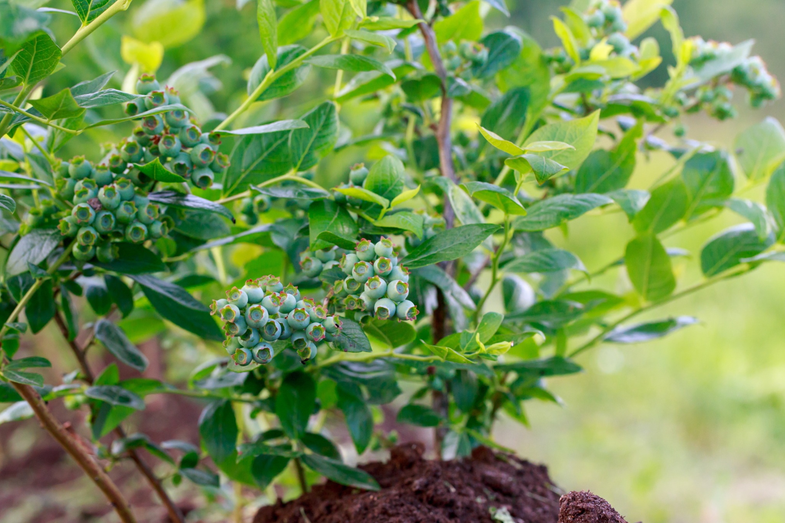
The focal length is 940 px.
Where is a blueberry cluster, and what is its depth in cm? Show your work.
Pixel: (270, 320)
Endpoints: (212, 312), (337, 325)
Apparent size = sqrt((337 - 212)^2 + (325 - 312)^2) = 126 px
Physical size ≈ 5.6 cm
Depth = focal length * physical size / apparent size = 940 * 5.6 / 126 = 41.8 cm
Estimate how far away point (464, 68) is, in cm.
55.2
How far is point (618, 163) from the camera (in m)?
0.548
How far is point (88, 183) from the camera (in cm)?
47.0
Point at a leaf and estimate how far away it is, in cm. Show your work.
Pixel: (448, 245)
Endpoints: (401, 263), (498, 225)
Apparent size = sqrt((498 - 401)^2 + (263 - 225)^2) = 104 px
Physical size ≈ 5.2 cm
Depth = focal length * physical size / apparent size = 940 * 5.2 / 104 = 47.0 cm
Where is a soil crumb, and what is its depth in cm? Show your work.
Pixel: (588, 511)
Endpoints: (559, 504), (628, 522)
Apparent size = sqrt((628 - 559)^2 + (522 - 504)^2) = 71 px
Physical size ≈ 3.4 cm
Depth = focal length * physical size / apparent size = 940 * 3.4 / 71 = 45.0 cm
